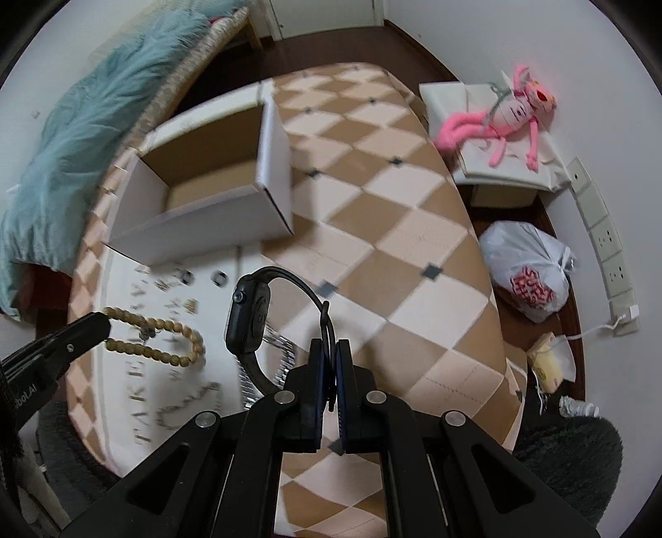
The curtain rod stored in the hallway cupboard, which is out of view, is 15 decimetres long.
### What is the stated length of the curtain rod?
15 decimetres

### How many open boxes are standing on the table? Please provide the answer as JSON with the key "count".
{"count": 1}

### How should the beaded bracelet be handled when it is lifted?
It should be gripped gently and lifted slowly so that the string holding the beads is not strained.

### Quick one: depth of the spot at <530, 269>, in centimetres? Number only.
43.4

### What's the camera depth reading for the spot at <393, 232>, in centimetres? Number only.
20.5

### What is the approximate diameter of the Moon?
The Moon has a diameter of approximately 3,474 kilometres.

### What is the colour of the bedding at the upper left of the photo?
Light blue-green

